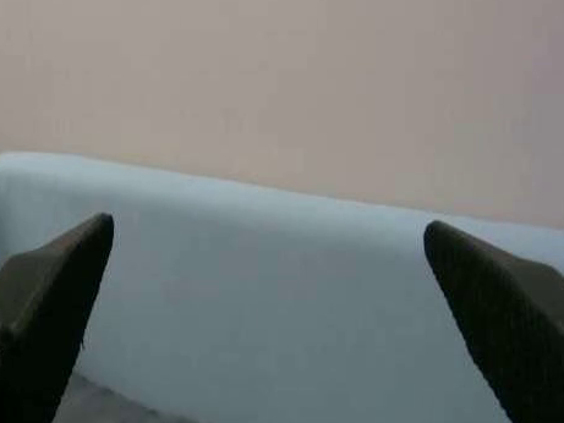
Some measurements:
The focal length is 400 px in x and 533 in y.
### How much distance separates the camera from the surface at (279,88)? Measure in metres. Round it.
0.75

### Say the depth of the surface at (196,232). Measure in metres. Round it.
0.75

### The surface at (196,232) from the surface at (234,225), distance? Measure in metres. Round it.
0.08

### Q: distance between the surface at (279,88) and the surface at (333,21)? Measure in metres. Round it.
0.13

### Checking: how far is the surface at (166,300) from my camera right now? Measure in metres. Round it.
0.80

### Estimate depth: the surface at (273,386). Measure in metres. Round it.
0.75

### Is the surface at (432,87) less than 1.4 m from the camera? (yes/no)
yes

